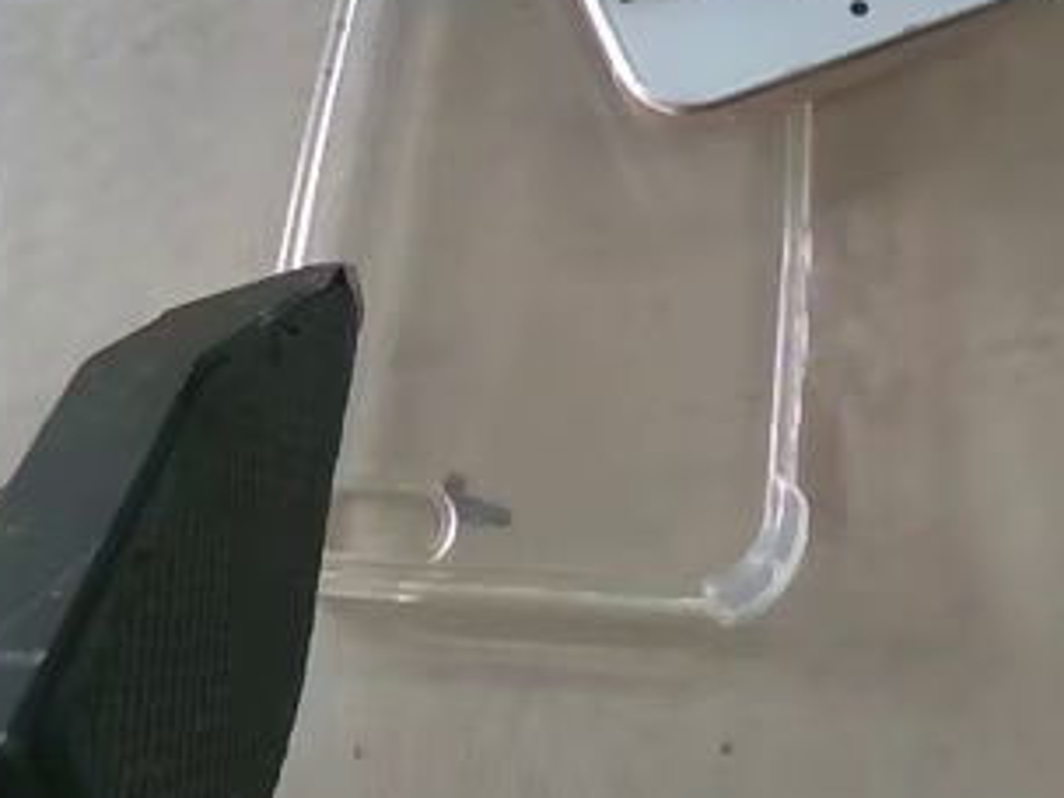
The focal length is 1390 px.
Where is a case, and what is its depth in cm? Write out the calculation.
Location: (582, 264)
Edge pixels: (303, 157), (811, 163)
Apparent size = sqrt((811 - 303)^2 + (163 - 157)^2) = 508 px
Physical size: about 6.2 cm
Distance from the camera = focal length * physical size / apparent size = 1390 * 6.2 / 508 = 17.0 cm
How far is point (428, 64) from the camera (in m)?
0.176
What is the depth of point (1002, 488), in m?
0.146
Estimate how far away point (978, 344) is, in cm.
15.4
